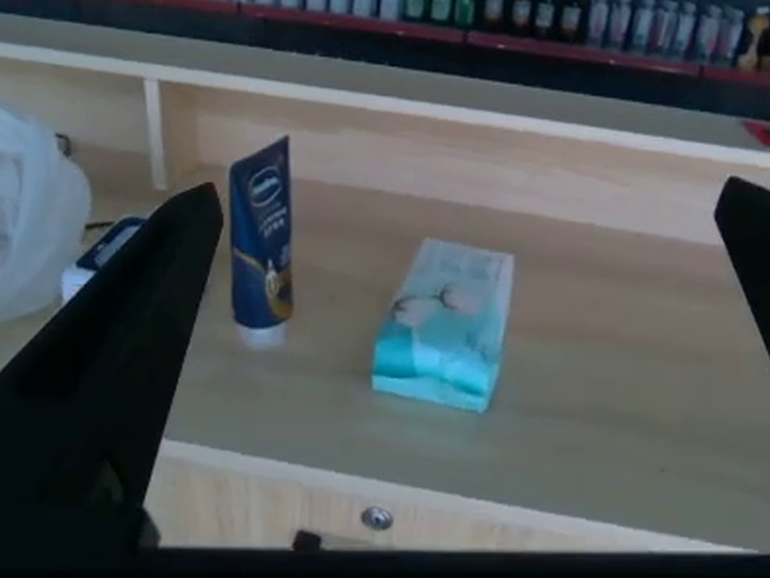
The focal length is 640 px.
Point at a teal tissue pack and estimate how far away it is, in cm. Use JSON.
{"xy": [439, 343], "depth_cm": 53.4}
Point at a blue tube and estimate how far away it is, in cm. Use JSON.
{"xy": [261, 171], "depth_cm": 49.9}
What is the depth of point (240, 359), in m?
0.543
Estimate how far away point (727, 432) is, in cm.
53.5
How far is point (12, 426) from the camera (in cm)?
7.0
